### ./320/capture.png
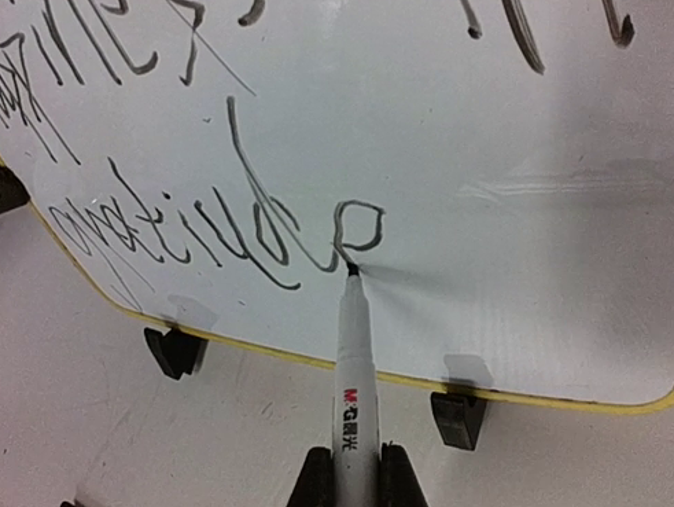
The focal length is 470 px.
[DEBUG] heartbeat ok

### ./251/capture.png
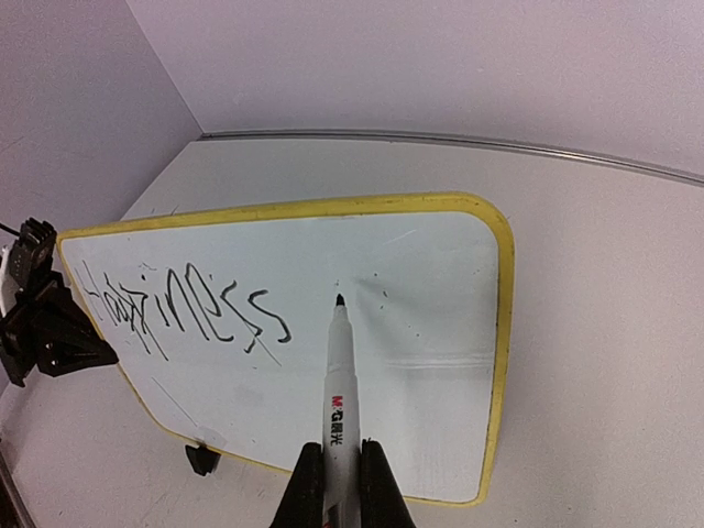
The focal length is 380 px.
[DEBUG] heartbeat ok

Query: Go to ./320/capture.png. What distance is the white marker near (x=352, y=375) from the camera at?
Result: 106 mm
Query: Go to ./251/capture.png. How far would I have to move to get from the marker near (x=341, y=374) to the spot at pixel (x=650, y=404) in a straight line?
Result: 280 mm
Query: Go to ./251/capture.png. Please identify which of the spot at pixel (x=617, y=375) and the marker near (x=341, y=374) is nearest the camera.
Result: the marker near (x=341, y=374)
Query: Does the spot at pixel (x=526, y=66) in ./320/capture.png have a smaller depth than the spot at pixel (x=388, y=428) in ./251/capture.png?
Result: yes
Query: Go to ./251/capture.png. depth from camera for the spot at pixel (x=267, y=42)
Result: 524 mm
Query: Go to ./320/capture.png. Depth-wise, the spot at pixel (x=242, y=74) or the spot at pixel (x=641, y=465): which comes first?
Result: the spot at pixel (x=242, y=74)
